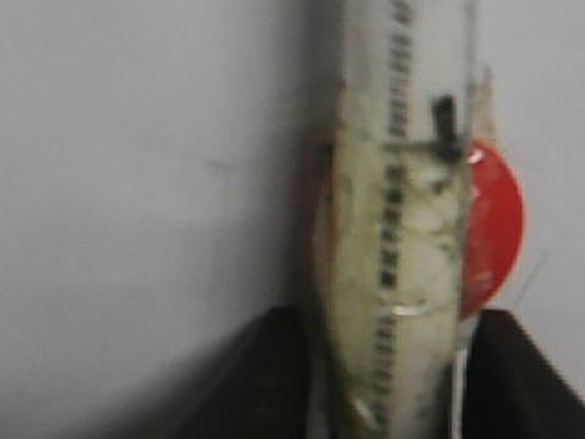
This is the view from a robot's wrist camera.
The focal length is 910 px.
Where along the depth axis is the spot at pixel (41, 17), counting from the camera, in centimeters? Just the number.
10.3
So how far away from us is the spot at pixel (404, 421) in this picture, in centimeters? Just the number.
10.4
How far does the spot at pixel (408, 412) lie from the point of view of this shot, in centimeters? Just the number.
10.4
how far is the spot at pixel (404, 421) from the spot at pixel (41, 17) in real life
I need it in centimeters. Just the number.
6.0
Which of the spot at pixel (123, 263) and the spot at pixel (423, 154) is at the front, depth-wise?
spot at pixel (423, 154)
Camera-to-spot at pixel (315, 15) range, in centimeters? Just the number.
11.1
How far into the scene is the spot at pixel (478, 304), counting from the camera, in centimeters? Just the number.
12.4
